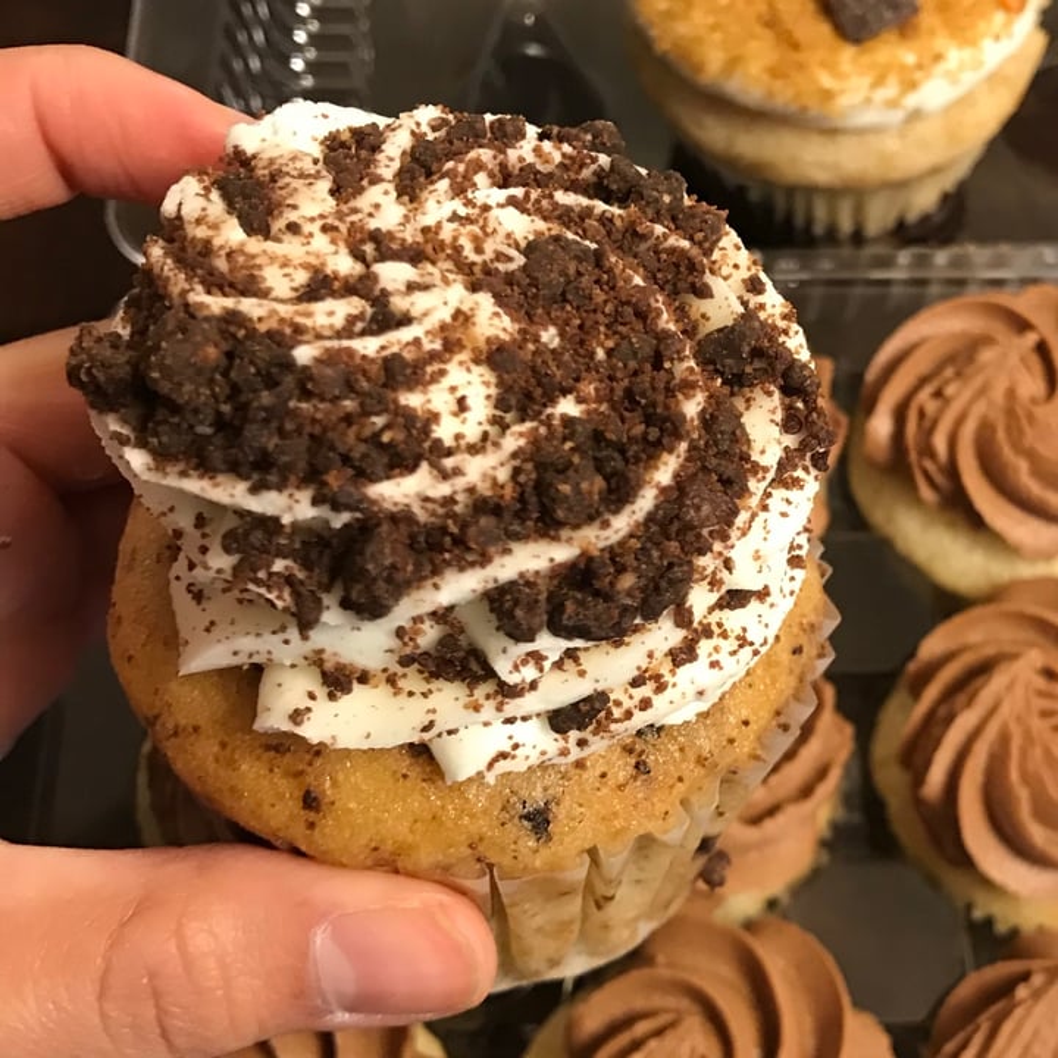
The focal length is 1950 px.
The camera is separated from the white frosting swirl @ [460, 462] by 17.1 cm.
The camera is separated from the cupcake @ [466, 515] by 17.1 cm.
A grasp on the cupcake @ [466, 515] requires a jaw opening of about 6.9 cm.
